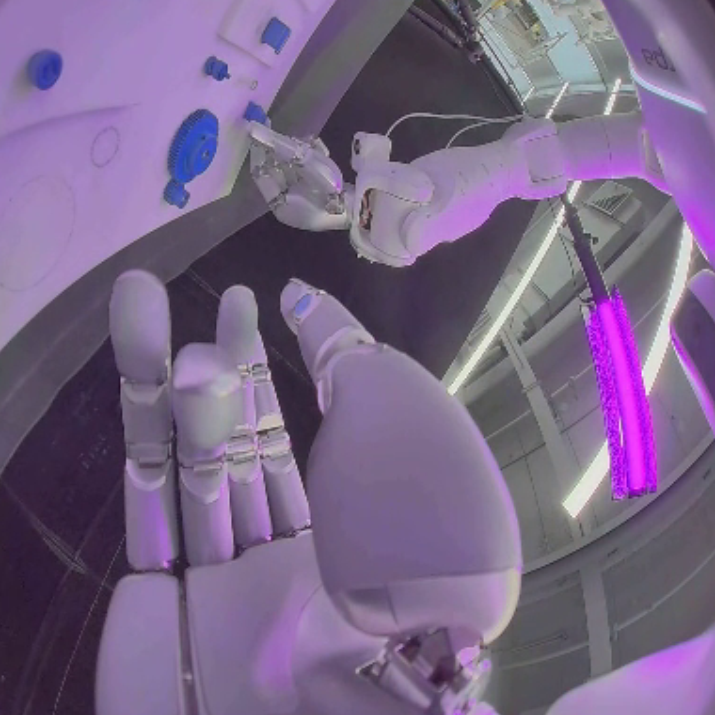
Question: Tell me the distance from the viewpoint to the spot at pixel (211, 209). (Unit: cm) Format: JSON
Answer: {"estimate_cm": 32.3}

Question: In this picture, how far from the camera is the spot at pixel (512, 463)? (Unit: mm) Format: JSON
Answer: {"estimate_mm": 2414}

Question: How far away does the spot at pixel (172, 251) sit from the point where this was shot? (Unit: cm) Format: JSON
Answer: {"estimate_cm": 27.7}

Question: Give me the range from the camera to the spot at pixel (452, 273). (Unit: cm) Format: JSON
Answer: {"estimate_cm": 128.0}

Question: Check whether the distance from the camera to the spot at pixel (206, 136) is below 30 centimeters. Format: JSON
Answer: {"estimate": true}

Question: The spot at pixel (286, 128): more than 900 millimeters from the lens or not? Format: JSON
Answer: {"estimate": false}

